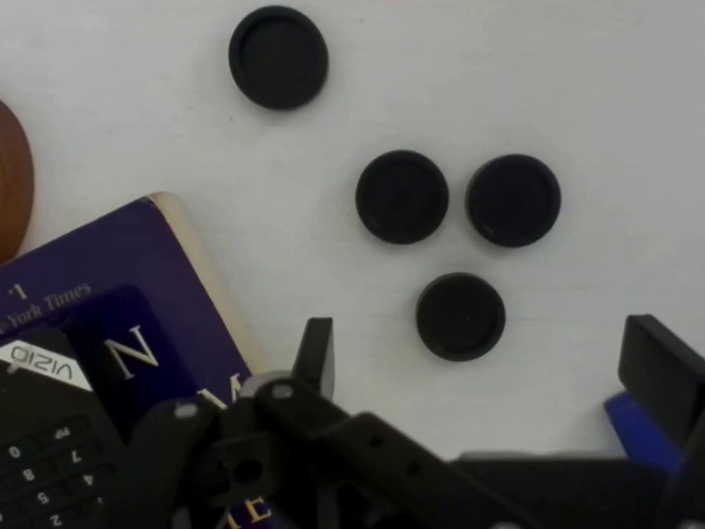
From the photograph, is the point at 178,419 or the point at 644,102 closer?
the point at 178,419

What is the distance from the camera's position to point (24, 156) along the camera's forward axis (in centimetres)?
18.2

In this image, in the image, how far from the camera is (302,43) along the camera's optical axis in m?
0.17

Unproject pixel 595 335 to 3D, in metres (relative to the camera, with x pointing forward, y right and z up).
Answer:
(0.191, 0.088, -0.026)

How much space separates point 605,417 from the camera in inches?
7.74

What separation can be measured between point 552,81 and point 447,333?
0.09 metres

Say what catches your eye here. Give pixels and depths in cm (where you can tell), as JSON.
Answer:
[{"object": "book", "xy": [142, 272], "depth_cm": 16.3}, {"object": "remote", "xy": [17, 423], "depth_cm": 14.5}, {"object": "ring", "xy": [462, 318]}]

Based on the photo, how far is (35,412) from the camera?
145mm

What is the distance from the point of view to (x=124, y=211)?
15.9cm

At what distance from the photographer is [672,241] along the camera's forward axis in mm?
183

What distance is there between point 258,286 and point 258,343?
0.069 ft

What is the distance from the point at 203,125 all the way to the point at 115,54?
35 mm

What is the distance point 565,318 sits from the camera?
0.19m

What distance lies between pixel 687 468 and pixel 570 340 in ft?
0.38

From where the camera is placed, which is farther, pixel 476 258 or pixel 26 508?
pixel 476 258

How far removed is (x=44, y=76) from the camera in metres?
0.18

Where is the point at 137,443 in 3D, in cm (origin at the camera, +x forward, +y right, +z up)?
(9.9, -3.8, -3.2)

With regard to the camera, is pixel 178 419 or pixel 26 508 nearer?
pixel 178 419
